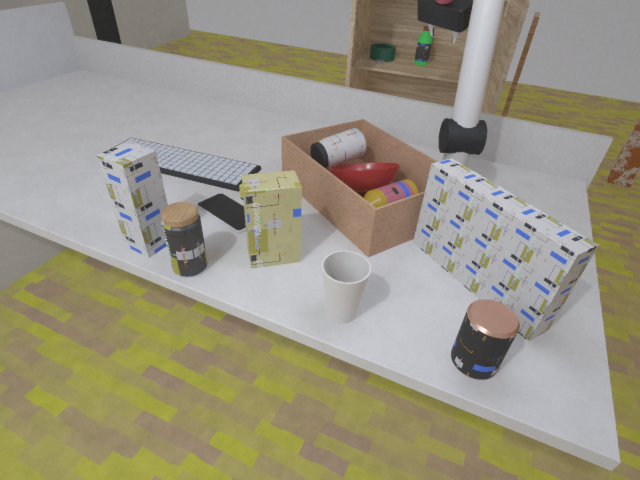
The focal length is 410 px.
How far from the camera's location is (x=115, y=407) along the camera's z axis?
52.92 inches

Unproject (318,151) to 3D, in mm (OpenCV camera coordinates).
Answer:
(-4, -218, 1004)

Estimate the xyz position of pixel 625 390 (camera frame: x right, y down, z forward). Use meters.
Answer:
(1.111, 0.547, 1.479)

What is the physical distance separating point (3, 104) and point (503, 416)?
1761 mm

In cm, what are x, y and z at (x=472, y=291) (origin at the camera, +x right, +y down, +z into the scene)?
(29.3, 9.9, 78.2)

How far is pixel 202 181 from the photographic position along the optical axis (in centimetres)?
105.6

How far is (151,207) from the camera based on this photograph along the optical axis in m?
0.782

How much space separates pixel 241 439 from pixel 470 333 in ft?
3.163

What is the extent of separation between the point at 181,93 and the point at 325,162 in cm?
88.8

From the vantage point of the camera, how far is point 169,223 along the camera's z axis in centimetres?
70.6

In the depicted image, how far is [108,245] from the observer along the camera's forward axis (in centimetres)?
85.0

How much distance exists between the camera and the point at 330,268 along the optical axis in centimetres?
70.3

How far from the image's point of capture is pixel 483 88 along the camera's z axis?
0.884 meters

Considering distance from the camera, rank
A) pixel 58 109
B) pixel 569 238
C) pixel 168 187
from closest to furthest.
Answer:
pixel 569 238 < pixel 168 187 < pixel 58 109

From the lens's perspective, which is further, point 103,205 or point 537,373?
point 103,205

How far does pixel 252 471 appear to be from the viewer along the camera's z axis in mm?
1207

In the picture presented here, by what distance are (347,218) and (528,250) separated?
1.191 ft

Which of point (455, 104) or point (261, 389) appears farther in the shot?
point (261, 389)

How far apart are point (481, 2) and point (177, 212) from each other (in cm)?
72.4

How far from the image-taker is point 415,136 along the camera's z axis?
129.5 cm

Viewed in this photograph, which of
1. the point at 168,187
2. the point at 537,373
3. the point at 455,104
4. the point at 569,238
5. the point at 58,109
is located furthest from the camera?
the point at 58,109

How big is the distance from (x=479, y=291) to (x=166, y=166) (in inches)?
32.89

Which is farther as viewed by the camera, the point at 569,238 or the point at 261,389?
the point at 261,389
